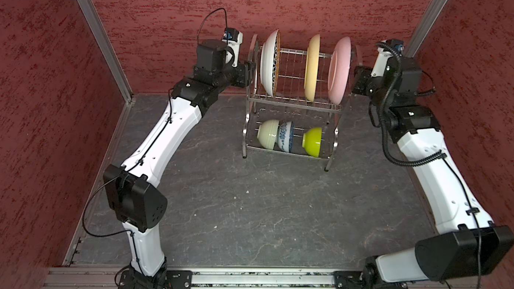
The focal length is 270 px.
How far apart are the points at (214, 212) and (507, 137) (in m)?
0.84
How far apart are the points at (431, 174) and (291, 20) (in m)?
0.70
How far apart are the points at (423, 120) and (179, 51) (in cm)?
87.4
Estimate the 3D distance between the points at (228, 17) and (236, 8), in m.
0.04
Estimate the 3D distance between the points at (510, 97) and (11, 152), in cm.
124.6
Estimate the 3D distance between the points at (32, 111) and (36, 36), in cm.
20.1
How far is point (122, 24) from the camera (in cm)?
99.5
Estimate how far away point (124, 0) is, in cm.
92.5
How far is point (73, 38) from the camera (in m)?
0.88
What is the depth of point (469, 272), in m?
0.44
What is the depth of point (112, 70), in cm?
112.7
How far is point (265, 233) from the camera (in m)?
0.85
